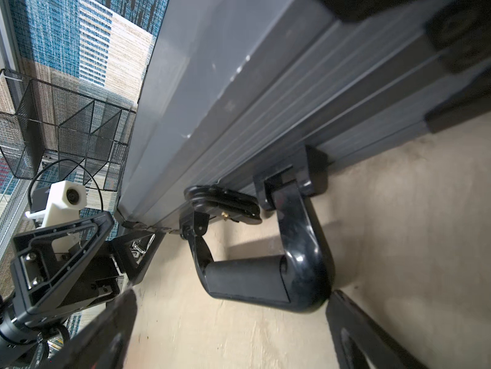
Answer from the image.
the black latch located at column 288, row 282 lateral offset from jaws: 2.6 cm to the right
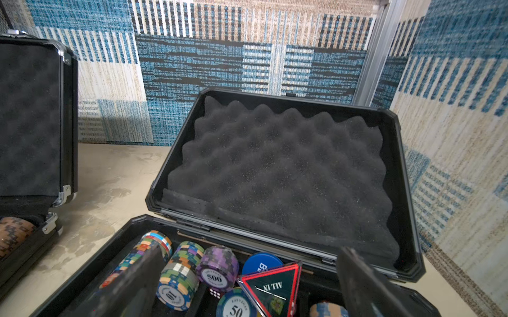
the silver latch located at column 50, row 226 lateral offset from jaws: 25.5 cm to the left
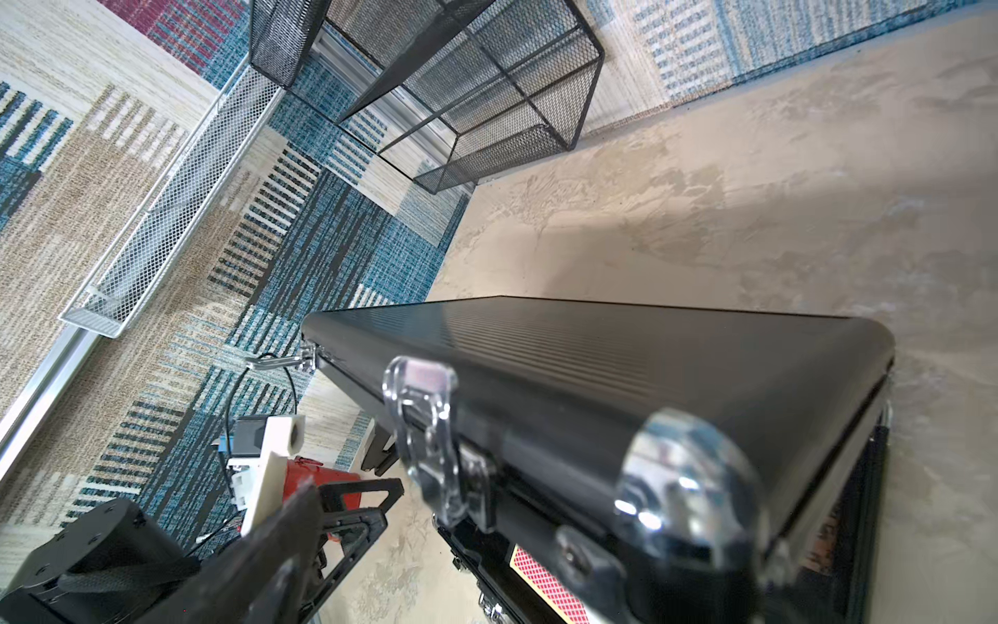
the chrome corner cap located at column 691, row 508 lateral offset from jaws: 3.6 cm to the right
